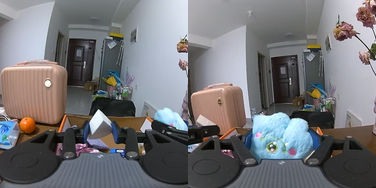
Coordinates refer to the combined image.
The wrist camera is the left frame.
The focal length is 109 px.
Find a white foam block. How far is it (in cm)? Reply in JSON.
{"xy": [100, 125], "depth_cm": 12.5}
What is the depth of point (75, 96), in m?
3.454
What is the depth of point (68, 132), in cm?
9.1
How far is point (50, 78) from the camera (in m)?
0.337
